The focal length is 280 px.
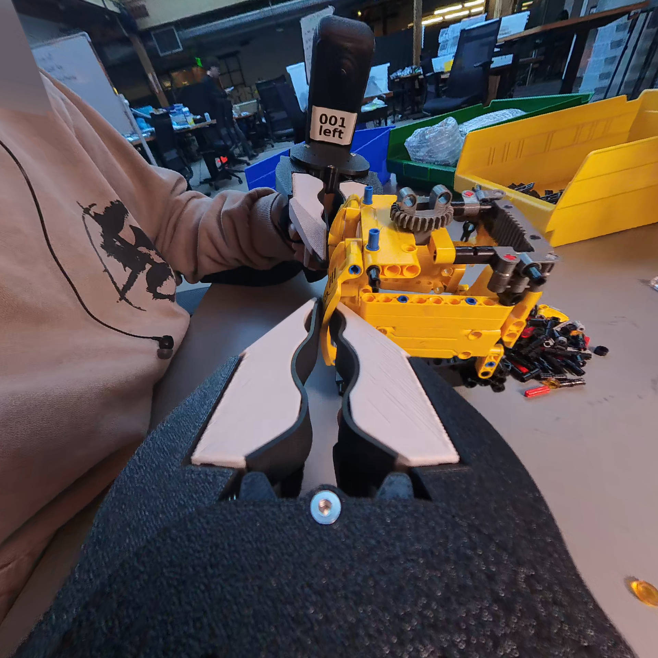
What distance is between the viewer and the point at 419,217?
4.73 inches

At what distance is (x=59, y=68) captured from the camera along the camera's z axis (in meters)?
2.132

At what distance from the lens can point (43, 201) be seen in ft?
0.710

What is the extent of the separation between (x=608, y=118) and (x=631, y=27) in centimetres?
570.3

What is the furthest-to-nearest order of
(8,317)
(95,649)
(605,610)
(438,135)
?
(438,135) → (8,317) → (605,610) → (95,649)

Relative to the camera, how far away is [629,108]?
0.418 meters

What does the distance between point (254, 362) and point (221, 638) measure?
0.063 m

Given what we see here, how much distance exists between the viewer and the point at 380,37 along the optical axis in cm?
491.2

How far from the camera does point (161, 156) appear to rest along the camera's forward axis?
3091 millimetres

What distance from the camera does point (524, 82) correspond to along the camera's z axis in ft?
13.740

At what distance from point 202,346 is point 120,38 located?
25.574ft

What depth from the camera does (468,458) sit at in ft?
0.210

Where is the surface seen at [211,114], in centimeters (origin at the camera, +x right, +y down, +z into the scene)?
(-173.7, -317.3, 408.6)

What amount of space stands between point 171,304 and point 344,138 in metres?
0.263

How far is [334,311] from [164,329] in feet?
0.829

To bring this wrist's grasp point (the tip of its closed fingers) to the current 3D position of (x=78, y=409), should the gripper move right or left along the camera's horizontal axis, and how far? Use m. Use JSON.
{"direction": "left", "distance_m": 0.169}

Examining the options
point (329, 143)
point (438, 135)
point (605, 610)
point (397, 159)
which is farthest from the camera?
point (397, 159)

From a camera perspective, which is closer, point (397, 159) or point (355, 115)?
point (355, 115)

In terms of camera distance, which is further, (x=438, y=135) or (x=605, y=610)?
(x=438, y=135)

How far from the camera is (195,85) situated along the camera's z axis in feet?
13.696

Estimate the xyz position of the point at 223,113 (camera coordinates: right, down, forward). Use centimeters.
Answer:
(-152.9, -313.4, 401.7)

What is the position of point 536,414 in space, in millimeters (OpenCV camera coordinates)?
(138, 57, 184)

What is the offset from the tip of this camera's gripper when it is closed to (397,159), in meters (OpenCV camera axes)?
(0.142, -0.338, 0.422)

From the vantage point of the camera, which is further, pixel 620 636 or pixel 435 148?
pixel 435 148

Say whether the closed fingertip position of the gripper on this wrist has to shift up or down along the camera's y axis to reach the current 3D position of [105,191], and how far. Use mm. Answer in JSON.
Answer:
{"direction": "up", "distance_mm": 123}

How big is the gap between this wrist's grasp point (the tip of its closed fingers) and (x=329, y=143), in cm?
19.4

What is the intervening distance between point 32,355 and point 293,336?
195 millimetres
